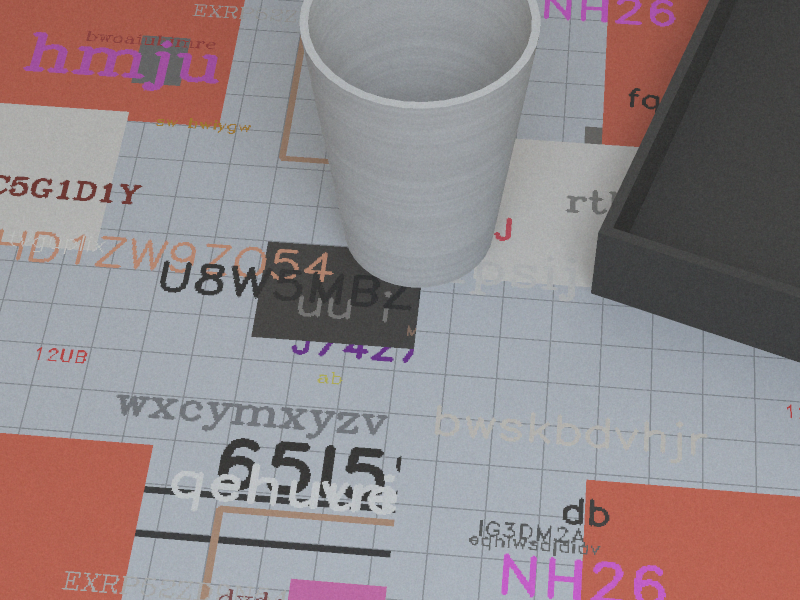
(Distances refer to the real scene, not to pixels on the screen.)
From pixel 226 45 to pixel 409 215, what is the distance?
0.164 metres

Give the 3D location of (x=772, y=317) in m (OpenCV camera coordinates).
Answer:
(0.137, 0.006, 0.714)

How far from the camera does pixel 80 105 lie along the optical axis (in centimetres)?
80.8

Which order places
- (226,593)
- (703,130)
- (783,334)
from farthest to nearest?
(703,130) → (783,334) → (226,593)

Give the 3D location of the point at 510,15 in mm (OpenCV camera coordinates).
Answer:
(40, -102, 699)

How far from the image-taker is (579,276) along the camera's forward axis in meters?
0.753

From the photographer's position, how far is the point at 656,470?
2.294 feet

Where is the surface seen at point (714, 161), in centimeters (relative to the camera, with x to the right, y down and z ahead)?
(12.7, -5.6, 78.4)

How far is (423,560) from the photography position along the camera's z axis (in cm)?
67.8

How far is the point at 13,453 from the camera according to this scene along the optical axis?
705 millimetres

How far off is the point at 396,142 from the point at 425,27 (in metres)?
0.076

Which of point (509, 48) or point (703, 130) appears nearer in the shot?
point (509, 48)

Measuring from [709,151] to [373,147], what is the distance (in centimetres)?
17.5

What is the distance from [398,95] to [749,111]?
0.502ft

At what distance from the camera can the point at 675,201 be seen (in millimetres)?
771

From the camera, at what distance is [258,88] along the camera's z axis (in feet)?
2.669

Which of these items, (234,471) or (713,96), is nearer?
(234,471)

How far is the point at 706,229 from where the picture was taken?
763 millimetres

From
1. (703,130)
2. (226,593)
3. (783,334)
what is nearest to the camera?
(226,593)

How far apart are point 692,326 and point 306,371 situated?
0.483ft

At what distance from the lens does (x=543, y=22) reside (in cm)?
83.6

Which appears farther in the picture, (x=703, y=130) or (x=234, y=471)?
(x=703, y=130)

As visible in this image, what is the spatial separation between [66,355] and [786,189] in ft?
0.952
